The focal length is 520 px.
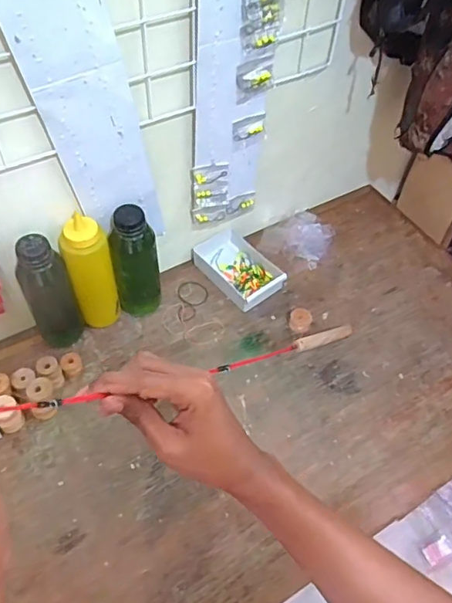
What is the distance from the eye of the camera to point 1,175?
588 millimetres

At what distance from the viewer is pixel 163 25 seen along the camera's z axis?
1.820ft

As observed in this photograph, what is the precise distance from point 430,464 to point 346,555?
1.212 feet

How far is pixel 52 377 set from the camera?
0.693m

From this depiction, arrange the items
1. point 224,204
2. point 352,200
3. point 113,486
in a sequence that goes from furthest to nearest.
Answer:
1. point 352,200
2. point 224,204
3. point 113,486

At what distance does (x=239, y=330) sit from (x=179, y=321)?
0.304 feet

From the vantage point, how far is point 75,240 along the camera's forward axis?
25.91 inches

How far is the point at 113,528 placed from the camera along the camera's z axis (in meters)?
0.621

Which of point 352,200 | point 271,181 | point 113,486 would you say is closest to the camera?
point 113,486

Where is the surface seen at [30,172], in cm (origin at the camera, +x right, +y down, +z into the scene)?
(-22.4, -14.7, 60.0)

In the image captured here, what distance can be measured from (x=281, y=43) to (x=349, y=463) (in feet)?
1.752

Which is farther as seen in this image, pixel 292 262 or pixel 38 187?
pixel 292 262

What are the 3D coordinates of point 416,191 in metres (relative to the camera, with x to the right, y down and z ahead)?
(0.367, -0.212, 1.009)

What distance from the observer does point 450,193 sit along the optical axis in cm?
94.0

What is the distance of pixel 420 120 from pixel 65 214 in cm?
50.0

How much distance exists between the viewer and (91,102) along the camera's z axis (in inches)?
21.90

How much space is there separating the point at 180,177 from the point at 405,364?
1.405ft

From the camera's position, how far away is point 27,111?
1.784 feet

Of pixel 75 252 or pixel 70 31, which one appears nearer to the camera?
pixel 70 31

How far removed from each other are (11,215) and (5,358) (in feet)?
0.787

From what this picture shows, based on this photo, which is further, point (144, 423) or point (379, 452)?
point (379, 452)

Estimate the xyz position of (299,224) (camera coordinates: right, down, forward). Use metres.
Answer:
(0.128, -0.134, 0.913)

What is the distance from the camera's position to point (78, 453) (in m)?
0.665
